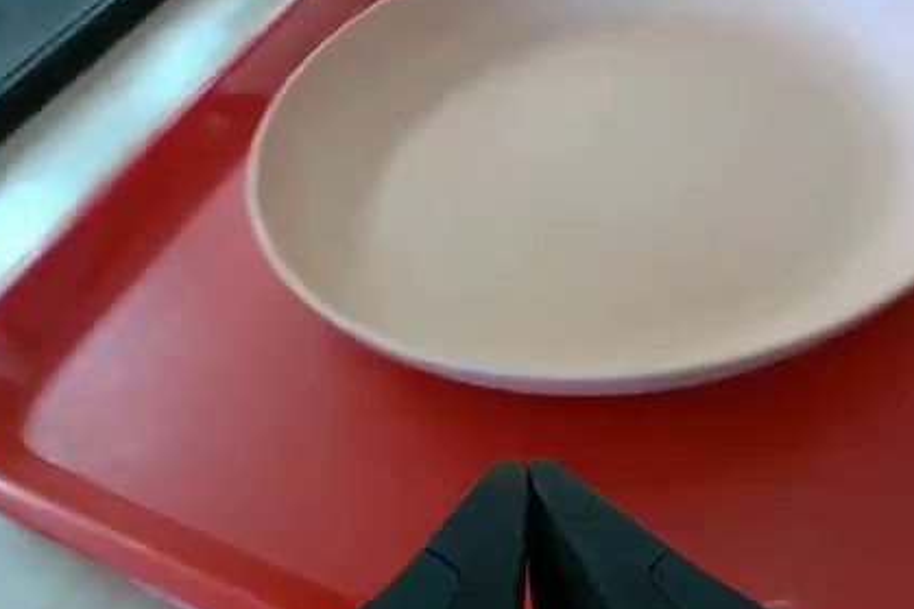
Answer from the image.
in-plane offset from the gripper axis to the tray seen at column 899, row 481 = 9.7 centimeters to the right / 3.0 centimeters down
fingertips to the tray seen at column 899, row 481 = 11.7 centimeters
